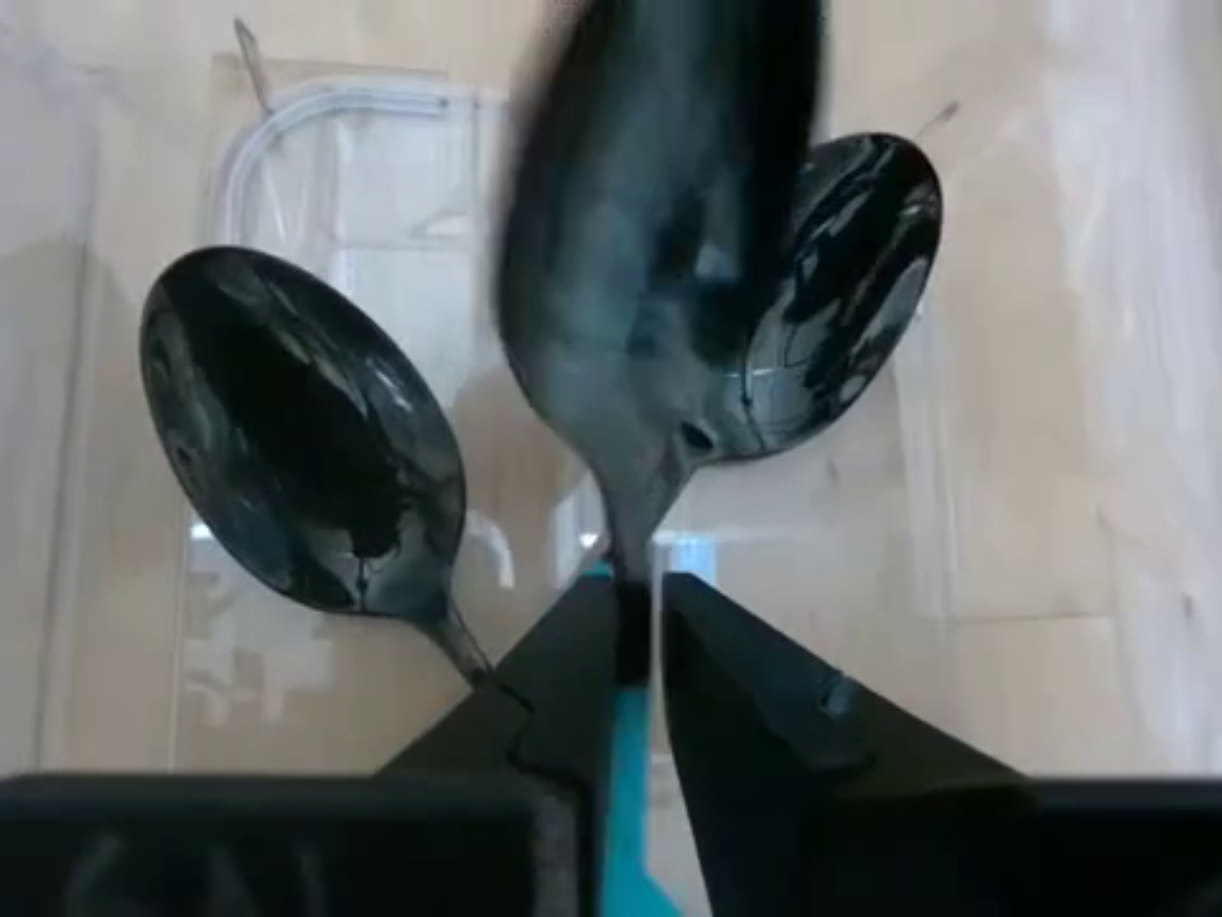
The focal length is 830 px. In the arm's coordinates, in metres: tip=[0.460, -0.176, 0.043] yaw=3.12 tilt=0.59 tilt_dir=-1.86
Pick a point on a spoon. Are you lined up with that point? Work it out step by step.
Spoon: pixel (304, 431)
Going straight down, the gripper lands at: (569, 612)
Gap right in the image ≈ -0.047 m
Gap up in the image ≈ 0.025 m
Image right, in the arm's axes = (cos(yaw), sin(yaw)) = (cos(3.12), sin(3.12)) = (-1.000, 0.022)
Image up, in the arm's axes = (-sin(yaw), cos(yaw)) = (-0.022, -1.000)
Move = gap right * image right + gap up * image up = -0.047 * (-1.000, 0.022) + 0.025 * (-0.022, -1.000) = (0.046, -0.026) m
Target = tip + move = (0.460, -0.176) + (0.046, -0.026) = (0.506, -0.202) m
Length of the move = sqrt(0.046^2 + (-0.026)^2) = 0.053 m
Lined up (within 0.02 m)? 0.053 >= 0.02, so no
